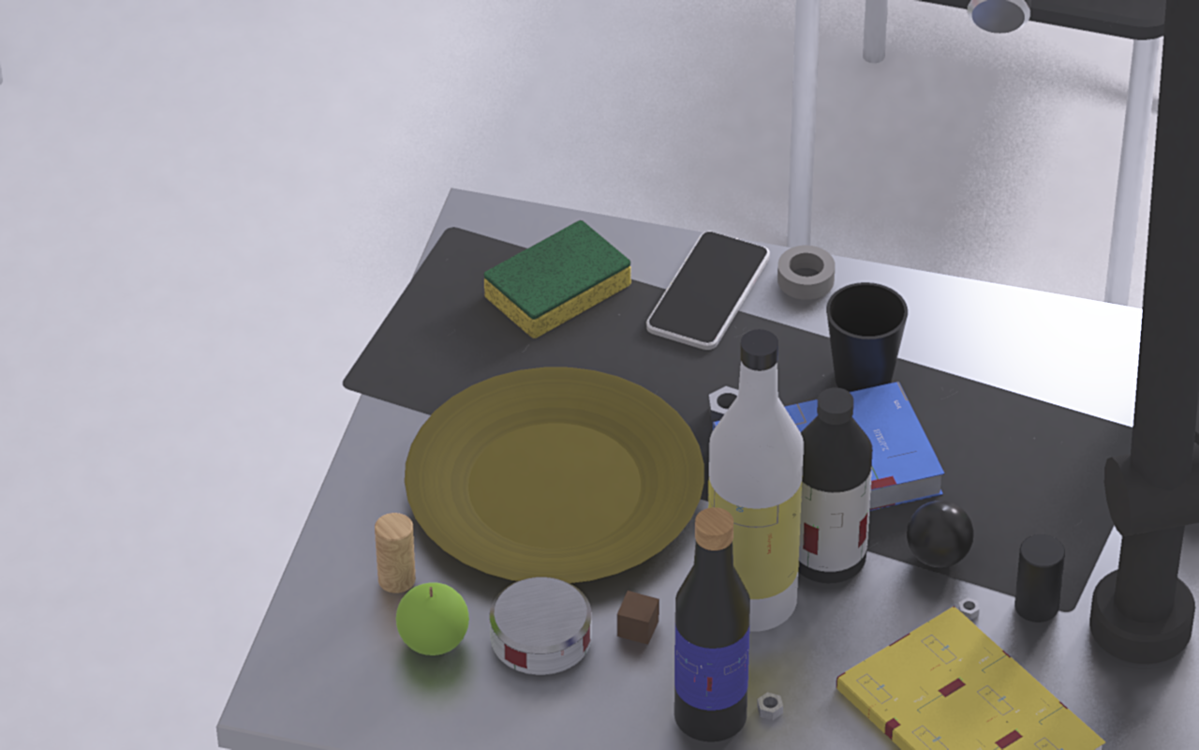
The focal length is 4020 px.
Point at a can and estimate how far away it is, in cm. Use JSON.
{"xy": [540, 625], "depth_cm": 331.9}
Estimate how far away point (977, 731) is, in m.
3.264
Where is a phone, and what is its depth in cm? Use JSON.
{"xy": [708, 290], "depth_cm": 364.1}
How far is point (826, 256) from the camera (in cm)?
365.7
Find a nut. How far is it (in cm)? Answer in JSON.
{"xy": [770, 700], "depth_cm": 330.0}
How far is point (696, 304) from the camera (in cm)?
362.8
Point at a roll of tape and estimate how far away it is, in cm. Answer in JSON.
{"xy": [806, 283], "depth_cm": 363.1}
